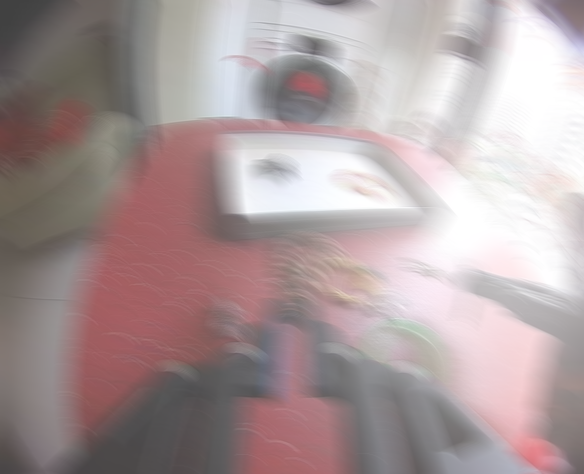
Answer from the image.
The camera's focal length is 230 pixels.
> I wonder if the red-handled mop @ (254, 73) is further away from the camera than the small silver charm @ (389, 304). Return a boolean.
True
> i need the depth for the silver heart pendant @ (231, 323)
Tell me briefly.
17.1 centimetres.
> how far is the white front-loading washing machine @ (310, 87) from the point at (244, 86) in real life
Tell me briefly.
Close to 38.4 centimetres.
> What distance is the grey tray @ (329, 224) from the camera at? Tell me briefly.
That's 24.1 centimetres.
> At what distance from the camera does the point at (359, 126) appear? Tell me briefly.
Its depth is about 136.7 centimetres.
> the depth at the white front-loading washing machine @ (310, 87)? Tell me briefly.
Estimated at 106.4 centimetres.
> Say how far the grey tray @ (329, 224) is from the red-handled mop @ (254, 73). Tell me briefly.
Around 100.1 centimetres.
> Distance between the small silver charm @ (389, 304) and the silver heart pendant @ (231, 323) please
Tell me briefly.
I'd say 14.7 centimetres.
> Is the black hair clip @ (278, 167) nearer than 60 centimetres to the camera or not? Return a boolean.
True
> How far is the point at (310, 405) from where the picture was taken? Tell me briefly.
Looks like 14.1 centimetres.
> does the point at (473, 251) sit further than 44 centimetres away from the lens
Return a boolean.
False
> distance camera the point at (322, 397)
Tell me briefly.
Close to 6.6 centimetres.
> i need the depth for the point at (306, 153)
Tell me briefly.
It's 38.5 centimetres away.
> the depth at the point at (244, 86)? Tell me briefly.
Maybe 101.7 centimetres.
